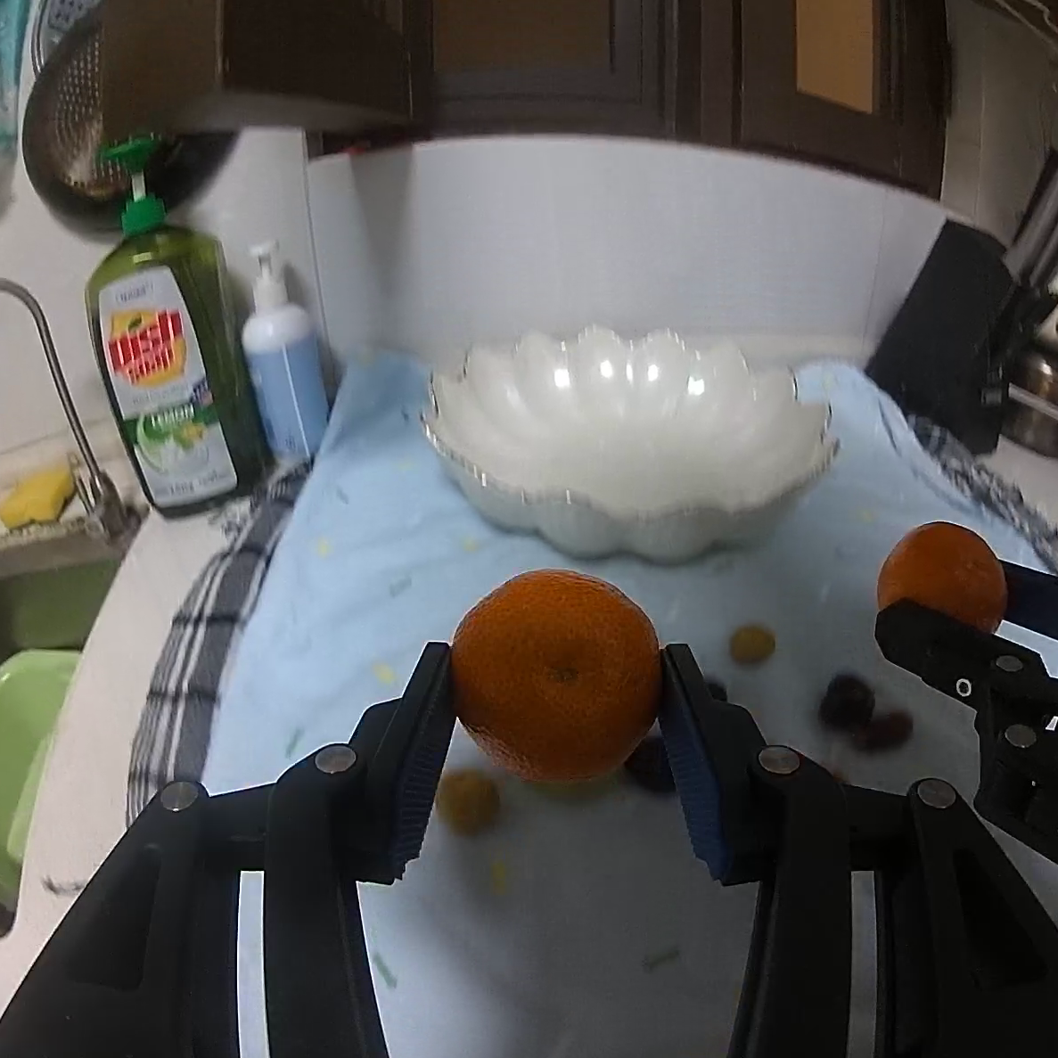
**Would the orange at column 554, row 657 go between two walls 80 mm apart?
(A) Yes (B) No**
(A) Yes

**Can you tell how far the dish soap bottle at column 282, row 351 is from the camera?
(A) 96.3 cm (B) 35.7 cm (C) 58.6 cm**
(B) 35.7 cm

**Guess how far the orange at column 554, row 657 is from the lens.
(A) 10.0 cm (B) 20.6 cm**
(A) 10.0 cm

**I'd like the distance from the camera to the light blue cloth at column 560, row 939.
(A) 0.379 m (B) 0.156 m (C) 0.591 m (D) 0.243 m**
(B) 0.156 m

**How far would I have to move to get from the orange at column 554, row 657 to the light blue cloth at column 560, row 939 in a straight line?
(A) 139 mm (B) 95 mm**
(A) 139 mm

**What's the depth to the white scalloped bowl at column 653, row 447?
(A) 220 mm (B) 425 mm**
(B) 425 mm

